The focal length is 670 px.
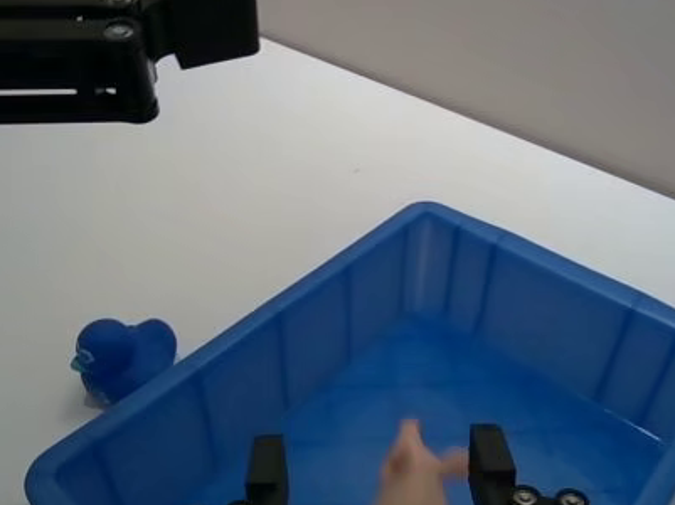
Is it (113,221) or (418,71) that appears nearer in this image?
(113,221)

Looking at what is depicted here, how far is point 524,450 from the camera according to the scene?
0.31 metres

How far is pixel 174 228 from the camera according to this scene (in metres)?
0.47

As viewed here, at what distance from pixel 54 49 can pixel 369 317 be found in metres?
0.25

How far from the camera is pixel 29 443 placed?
0.33 meters

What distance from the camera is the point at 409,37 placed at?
2.012 feet

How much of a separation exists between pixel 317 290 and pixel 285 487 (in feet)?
0.52

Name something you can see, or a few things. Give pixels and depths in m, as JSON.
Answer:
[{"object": "box", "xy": [244, 386], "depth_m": 0.292}]

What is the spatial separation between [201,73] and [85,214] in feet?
0.80

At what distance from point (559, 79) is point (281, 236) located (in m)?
0.26

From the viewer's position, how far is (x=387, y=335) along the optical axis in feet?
1.22

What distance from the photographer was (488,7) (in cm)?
54.2

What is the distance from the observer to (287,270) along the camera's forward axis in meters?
0.43

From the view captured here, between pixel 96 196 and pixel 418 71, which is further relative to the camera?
pixel 418 71

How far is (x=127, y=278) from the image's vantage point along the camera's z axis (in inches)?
16.70

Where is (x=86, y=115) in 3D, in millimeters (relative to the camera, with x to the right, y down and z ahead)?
(-49, -27, 131)

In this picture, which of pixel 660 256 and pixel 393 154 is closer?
pixel 660 256

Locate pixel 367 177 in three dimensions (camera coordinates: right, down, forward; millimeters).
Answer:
(24, -58, 517)
